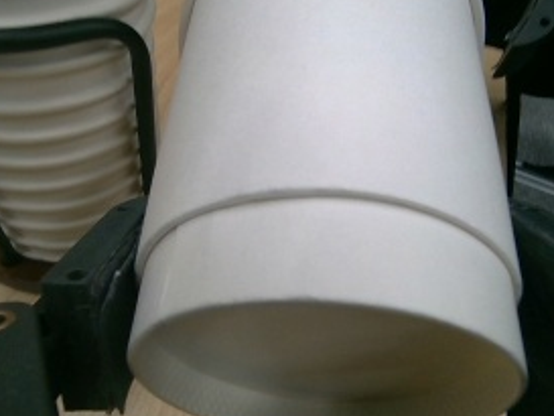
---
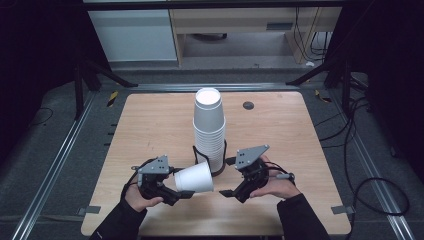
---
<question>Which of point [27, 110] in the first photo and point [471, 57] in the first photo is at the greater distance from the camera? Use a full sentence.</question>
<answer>Depth comparison of point [27, 110] in the first photo and point [471, 57] in the first photo: the farther is point [27, 110] in the first photo.</answer>
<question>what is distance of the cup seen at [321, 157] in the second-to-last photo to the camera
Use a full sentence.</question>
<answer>The distance from the camera to the cup seen at [321, 157] in the second-to-last photo comes out to 5.9 centimetres.</answer>
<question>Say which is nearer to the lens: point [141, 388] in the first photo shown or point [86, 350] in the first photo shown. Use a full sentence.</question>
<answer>When point [141, 388] in the first photo shown and point [86, 350] in the first photo shown are compared by distance to the camera, the closer is point [86, 350] in the first photo shown.</answer>
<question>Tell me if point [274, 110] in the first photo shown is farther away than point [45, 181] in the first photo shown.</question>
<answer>No</answer>
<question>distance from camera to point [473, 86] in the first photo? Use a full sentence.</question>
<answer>As far as I can tell, point [473, 86] in the first photo is 7.7 centimetres from the camera.</answer>
